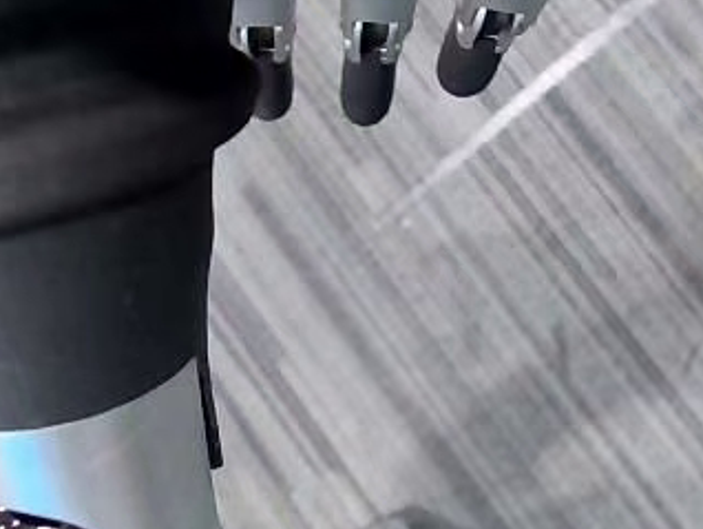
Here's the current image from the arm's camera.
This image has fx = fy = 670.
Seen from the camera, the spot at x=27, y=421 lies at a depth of 1.9 inches.
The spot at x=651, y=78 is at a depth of 23.3 inches.
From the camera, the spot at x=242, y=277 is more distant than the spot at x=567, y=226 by 6.1 inches.
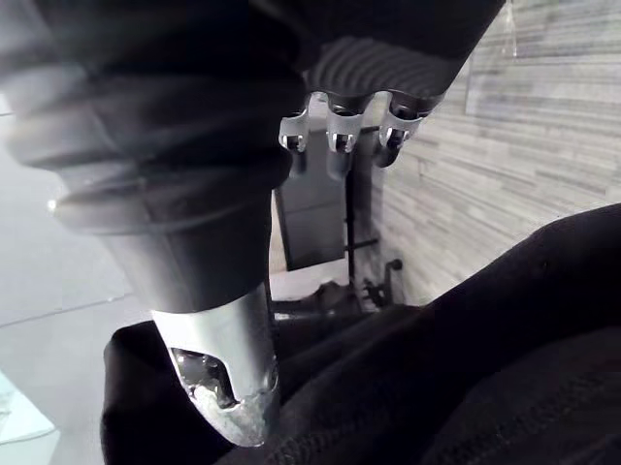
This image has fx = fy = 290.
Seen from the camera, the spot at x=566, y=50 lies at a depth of 22.4 inches.
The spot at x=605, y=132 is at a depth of 21.3 inches.
